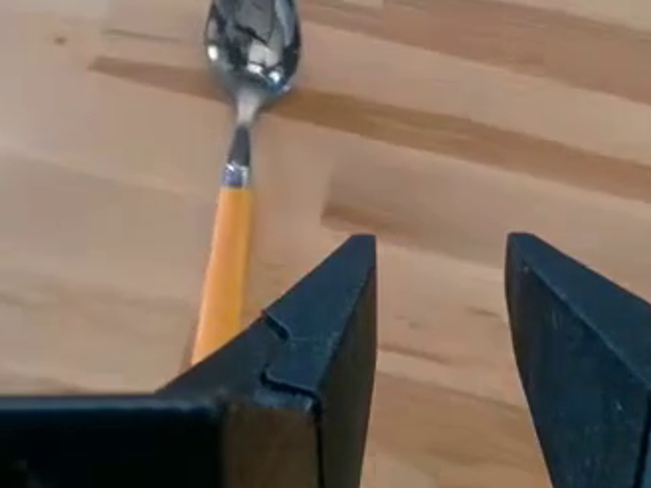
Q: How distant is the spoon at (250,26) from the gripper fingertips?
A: 188 mm
